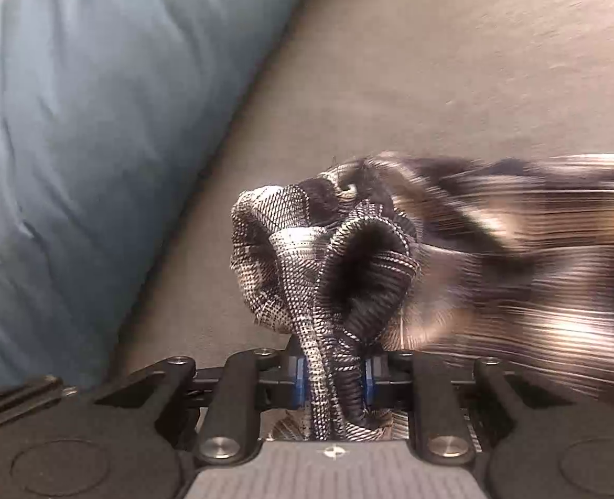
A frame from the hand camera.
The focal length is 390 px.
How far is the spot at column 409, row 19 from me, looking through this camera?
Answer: Around 8.8 in
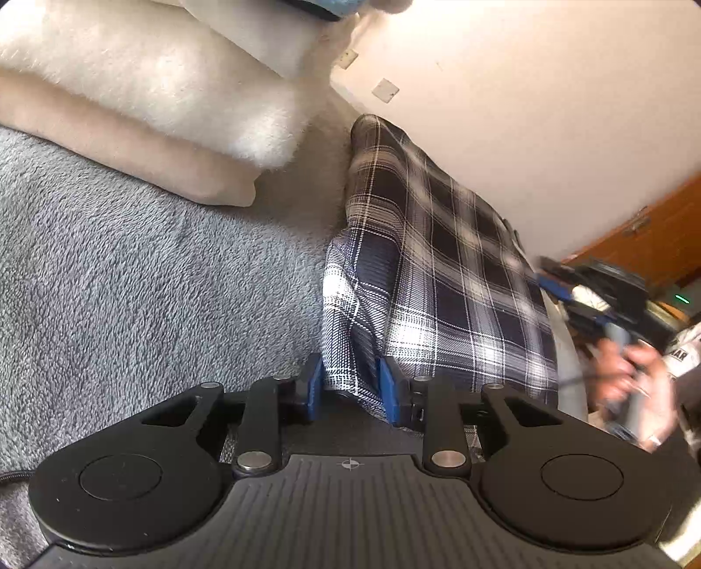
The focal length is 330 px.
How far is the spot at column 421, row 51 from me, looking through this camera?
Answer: Around 38.4 in
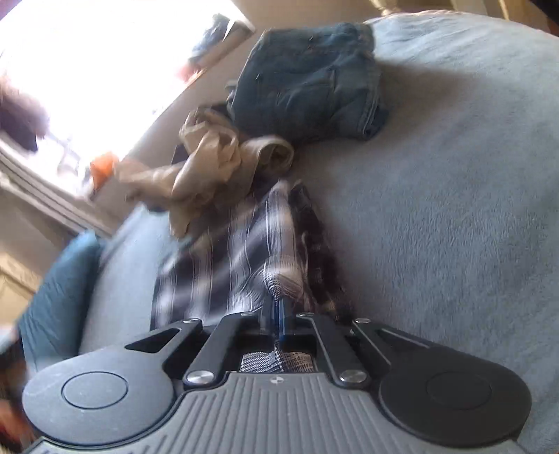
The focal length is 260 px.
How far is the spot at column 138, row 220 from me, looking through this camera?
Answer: Around 28.1 in
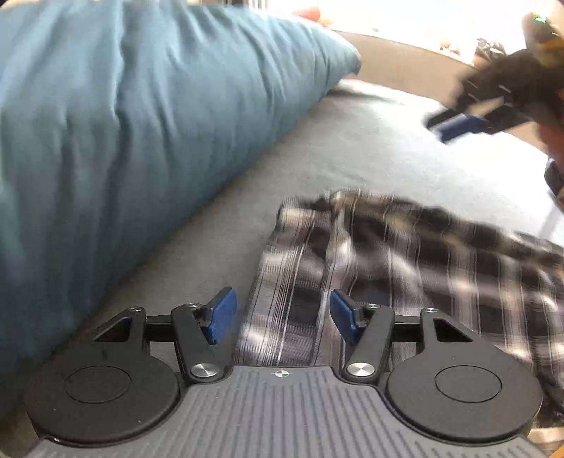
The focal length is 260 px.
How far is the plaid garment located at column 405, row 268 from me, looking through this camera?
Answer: Around 7.0 in
